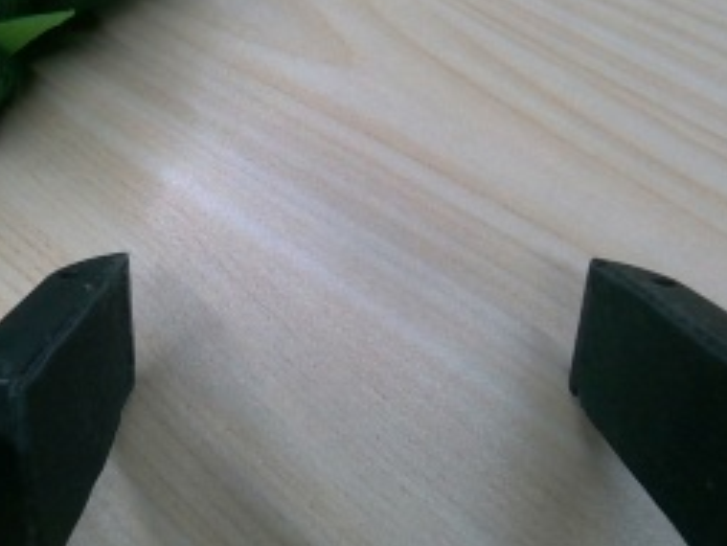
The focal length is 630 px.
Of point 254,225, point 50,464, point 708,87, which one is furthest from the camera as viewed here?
point 708,87

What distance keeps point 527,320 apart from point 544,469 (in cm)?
2.6

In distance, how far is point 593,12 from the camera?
155 millimetres

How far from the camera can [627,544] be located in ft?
0.330

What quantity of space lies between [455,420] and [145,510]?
0.169 feet

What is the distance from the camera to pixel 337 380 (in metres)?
0.107

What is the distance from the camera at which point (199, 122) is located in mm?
130

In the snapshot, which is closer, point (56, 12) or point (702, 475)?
point (702, 475)

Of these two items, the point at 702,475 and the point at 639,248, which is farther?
the point at 639,248

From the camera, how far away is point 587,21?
15.4 centimetres

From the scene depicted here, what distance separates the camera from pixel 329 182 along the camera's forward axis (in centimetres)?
12.6

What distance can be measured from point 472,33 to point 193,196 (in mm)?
78

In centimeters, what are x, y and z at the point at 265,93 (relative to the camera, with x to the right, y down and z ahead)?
(-2.2, -4.0, 13.5)

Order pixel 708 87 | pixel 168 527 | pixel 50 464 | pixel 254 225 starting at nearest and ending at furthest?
pixel 50 464 → pixel 168 527 → pixel 254 225 → pixel 708 87

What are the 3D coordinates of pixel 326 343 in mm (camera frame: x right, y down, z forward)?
(-7, 12, 110)

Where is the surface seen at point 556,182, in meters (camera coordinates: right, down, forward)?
(0.039, -0.018, 0.131)

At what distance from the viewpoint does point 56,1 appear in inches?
5.04

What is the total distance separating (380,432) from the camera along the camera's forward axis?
0.104 meters

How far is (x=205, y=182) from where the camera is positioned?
123 mm

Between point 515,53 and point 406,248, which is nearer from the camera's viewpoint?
point 406,248

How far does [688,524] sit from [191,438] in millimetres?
69

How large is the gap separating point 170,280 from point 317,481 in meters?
0.044
